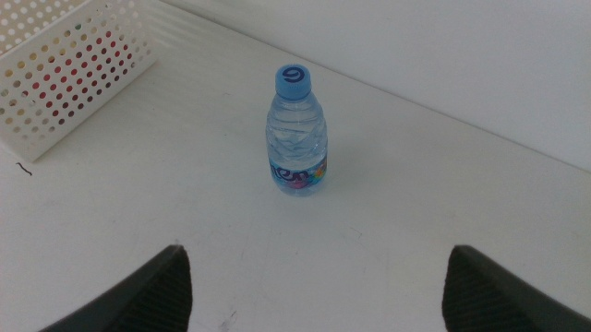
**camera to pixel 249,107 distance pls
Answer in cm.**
56.6

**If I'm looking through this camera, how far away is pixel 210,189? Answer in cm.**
48.9

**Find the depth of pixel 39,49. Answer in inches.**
17.4

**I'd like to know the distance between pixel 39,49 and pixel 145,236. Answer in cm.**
22.7

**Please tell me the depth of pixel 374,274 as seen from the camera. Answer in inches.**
16.7

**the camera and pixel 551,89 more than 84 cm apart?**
No.

